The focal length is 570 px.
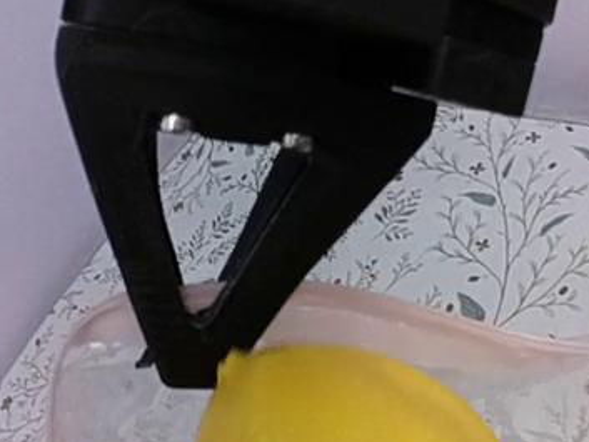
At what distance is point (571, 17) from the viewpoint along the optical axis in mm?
461

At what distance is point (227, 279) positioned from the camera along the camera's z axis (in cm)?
12.0

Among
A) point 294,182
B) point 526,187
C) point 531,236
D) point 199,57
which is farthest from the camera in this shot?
point 526,187

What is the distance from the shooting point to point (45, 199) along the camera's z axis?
62.1cm

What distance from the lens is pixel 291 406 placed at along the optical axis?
0.098 metres

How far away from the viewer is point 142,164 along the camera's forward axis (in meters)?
0.094

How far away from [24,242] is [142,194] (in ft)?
1.916

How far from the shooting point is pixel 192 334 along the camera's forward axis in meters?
0.117

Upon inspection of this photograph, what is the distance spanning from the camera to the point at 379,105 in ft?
0.317

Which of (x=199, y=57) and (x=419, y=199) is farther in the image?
(x=419, y=199)

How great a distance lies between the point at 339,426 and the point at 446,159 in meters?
0.455

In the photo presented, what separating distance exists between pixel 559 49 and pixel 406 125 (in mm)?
481

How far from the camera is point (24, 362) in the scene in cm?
58.6

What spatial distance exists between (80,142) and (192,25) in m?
0.026

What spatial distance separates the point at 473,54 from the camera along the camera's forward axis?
0.235ft

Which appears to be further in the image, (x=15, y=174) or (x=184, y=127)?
(x=15, y=174)

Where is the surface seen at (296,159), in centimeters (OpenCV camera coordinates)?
(0.0, -1.2, 10.8)

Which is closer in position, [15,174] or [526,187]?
[526,187]

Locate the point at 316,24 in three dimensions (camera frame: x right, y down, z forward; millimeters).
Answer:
(2, -23, 64)

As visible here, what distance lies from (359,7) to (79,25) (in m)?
0.044

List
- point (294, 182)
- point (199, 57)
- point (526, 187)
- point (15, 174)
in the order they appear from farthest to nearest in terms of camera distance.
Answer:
point (15, 174) → point (526, 187) → point (294, 182) → point (199, 57)

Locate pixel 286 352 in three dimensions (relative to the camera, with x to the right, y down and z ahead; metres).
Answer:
(-0.002, 0.026, 0.112)
